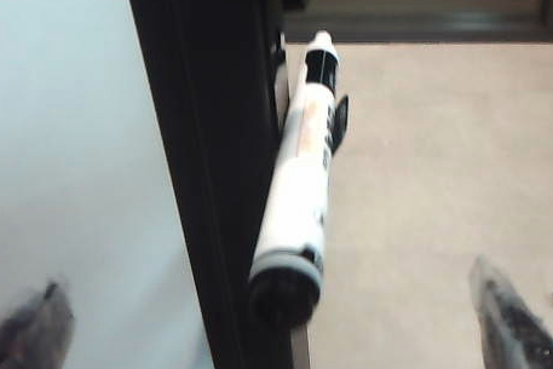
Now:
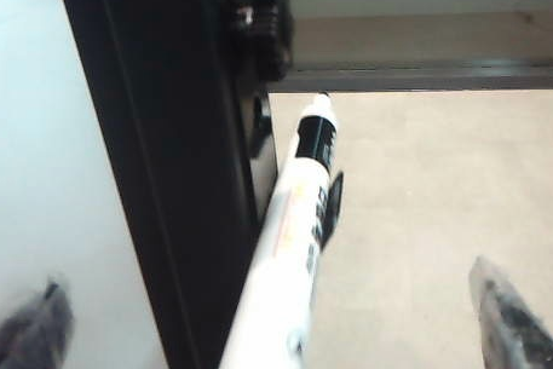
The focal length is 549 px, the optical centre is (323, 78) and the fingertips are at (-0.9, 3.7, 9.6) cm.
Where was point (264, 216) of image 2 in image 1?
[282, 128]
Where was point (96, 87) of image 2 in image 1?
[142, 19]
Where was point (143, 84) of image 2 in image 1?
[190, 13]
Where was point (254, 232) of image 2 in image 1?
[275, 139]
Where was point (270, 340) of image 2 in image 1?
[300, 213]
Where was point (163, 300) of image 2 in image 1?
[191, 212]
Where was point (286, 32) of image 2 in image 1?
out of view
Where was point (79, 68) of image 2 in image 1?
[126, 3]
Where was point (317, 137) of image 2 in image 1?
[322, 67]
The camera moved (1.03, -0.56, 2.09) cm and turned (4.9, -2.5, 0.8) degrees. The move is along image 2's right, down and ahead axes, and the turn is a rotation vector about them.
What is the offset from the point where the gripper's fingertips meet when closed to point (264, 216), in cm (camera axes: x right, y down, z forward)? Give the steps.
Same point in image 1: (282, 128)
Lens distortion: small
Corrected for the turn = (282, 128) rotated by (-4.9, 2.5, -0.8) degrees = (307, 176)
Disparity in x = 307 - 264 = 43 px
Pixels from centre = 307 - 323 = -16 px
Depth = (focal length * move right - pixels from centre * move ahead) / disparity = (549 * 1.03 - (-16) * 2.09) / 43 = (565.47 - (-33.44)) / 43 = 598.91 / 43 = 13.9 cm
Right of the camera = (x - centre x) * depth / focal length = (264 - 323) * 13.9 / 549 = -1.5 cm
Down from the camera = (y - centre y) * depth / focal length = (216 - 78) * 13.9 / 549 = 3.5 cm
From the fingertips = (right, down, depth) - fingertips = (-1.5, 3.5, 13.9) - (-0.9, 3.7, 9.6) = (-0.6, -0.2, 4.3) cm
Is that point where the fingertips would close? no
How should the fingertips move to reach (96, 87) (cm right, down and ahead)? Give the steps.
Same point in image 1: (142, 19)
Lens distortion: small
Corrected for the turn = (142, 19) rotated by (-4.9, 2.5, -0.8) degrees = (169, 69)
Disparity in x = 169 - 96 = 73 px
Pixels from centre = 169 - 323 = -154 px
Depth = (focal length * move right - pixels from centre * move ahead) / disparity = (549 * 1.03 - (-154) * 2.09) / 73 = (565.47 - (-321.86)) / 73 = 887.33 / 73 = 12.2 cm
Right of the camera = (x - centre x) * depth / focal length = (96 - 323) * 12.2 / 549 = -5.0 cm
Down from the camera = (y - centre y) * depth / focal length = (87 - 78) * 12.2 / 549 = 0.2 cm
From the fingertips = (right, down, depth) - fingertips = (-5.0, 0.2, 12.2) - (-0.9, 3.7, 9.6) = (-4.1, -3.5, 2.6) cm
Is that point where the fingertips would close? no
